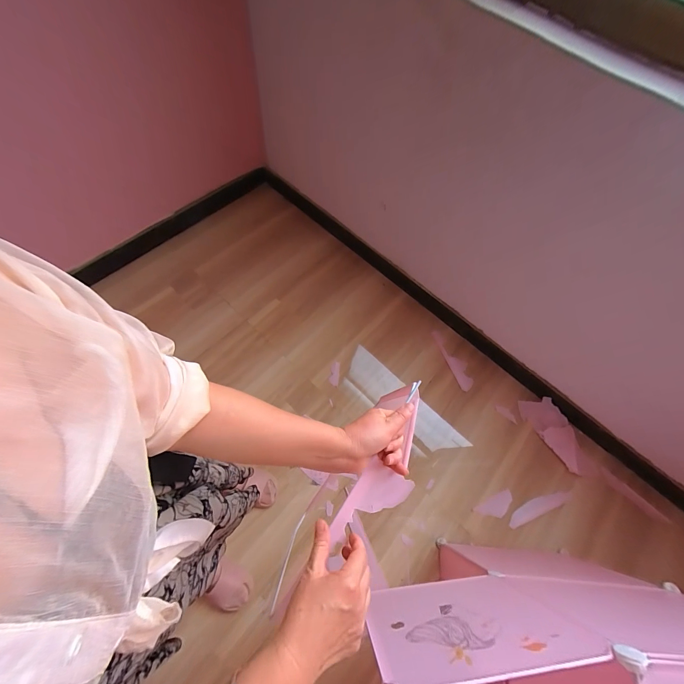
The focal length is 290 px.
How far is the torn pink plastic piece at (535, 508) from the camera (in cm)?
113.3
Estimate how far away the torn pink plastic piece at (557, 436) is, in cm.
122.2
